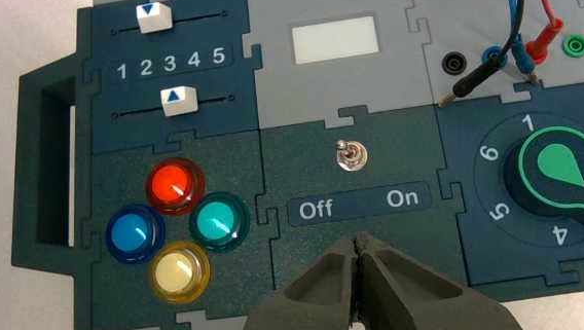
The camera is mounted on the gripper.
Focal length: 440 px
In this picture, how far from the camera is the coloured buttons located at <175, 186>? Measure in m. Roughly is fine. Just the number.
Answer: 0.25
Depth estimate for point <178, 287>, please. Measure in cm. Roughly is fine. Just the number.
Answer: 23
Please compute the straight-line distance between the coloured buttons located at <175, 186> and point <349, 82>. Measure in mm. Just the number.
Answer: 114
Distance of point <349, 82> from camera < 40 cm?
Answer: Yes.
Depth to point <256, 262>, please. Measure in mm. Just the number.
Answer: 237
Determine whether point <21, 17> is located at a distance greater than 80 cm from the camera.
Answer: No.
